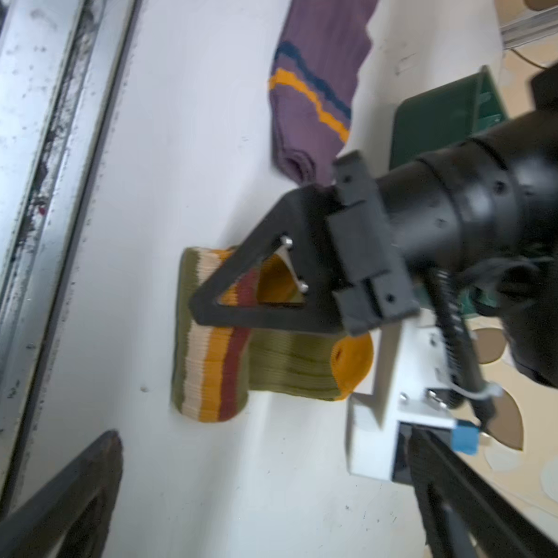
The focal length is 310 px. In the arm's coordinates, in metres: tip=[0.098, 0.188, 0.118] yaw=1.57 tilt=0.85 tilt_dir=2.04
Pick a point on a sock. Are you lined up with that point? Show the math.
Sock: pixel (326, 43)
Where the gripper would land if lowered vertically: (121, 355)
Error right in the image ≈ 0.159 m
Error up in the image ≈ 0.198 m
Image right, in the arm's axes = (cos(yaw), sin(yaw)) = (cos(1.57), sin(1.57)) = (0.001, 1.000)
Image up, in the arm's axes = (-sin(yaw), cos(yaw)) = (-1.000, 0.001)
Move = error right * image right + error up * image up = 0.159 * (0.001, 1.000) + 0.198 * (-1.000, 0.001) = (-0.198, 0.159) m
Goal = tip + move = (0.098, 0.188) + (-0.198, 0.159) = (-0.100, 0.347) m
Length of the move = sqrt((-0.198)^2 + 0.159^2) = 0.254 m
Lined up (within 0.02 m)? 0.254 >= 0.02, so no
